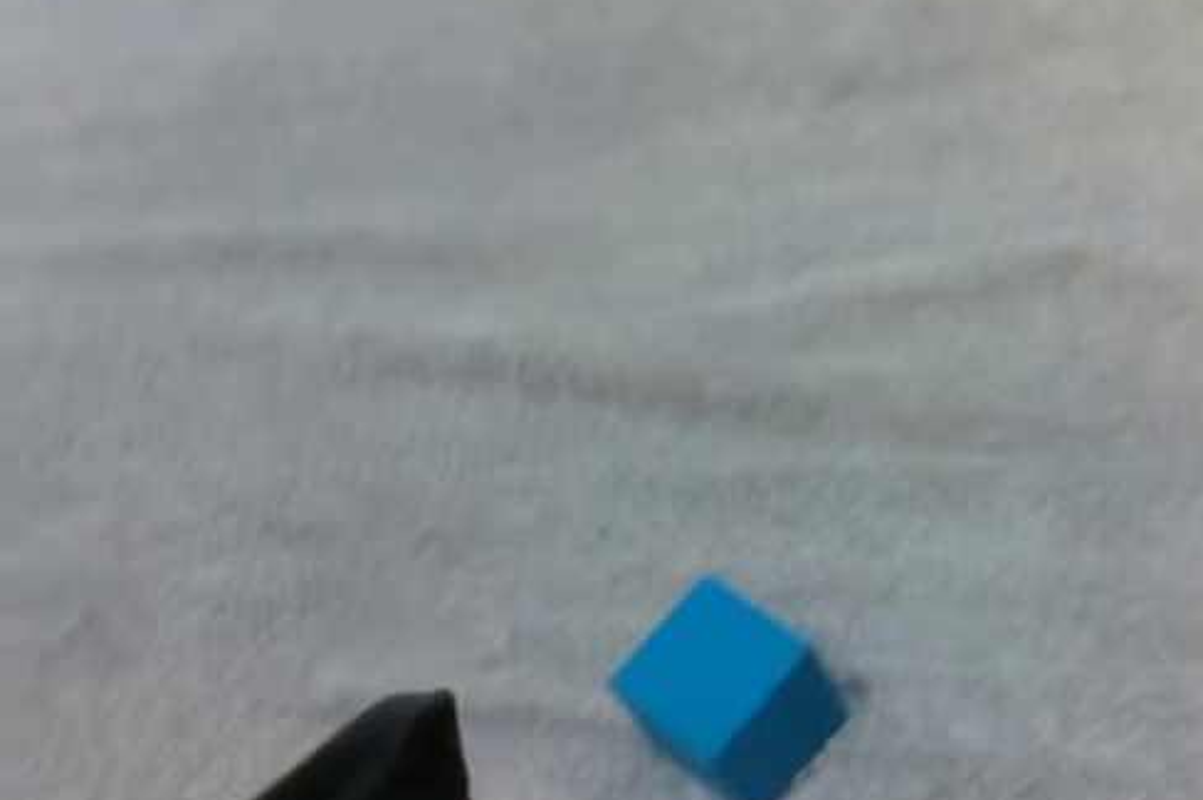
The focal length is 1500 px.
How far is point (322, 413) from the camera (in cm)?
49.7
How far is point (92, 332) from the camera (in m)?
0.550
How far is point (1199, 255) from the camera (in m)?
0.444
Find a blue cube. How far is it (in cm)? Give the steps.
Pixel: (722, 687)
Opposite edges: (655, 631), (809, 759)
Span in pixels = sqrt((809 - 655)^2 + (759 - 631)^2) = 200 px
Real span: about 5.1 cm
Distance = focal length * real span / span in pixels = 1500 * 5.1 / 200 = 38.2 cm
